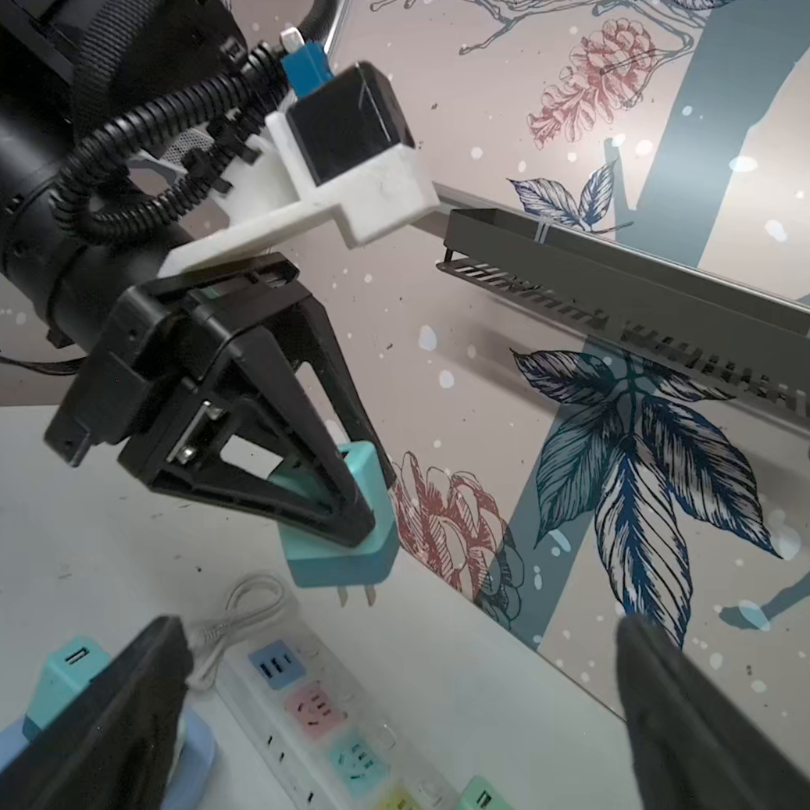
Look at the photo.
Along the tool axis, the teal plug located at <335, 567> sits beyond the tool tip by 3.1 inches.
Horizontally, the teal plug located at <335, 567> is offset from the gripper to the left.
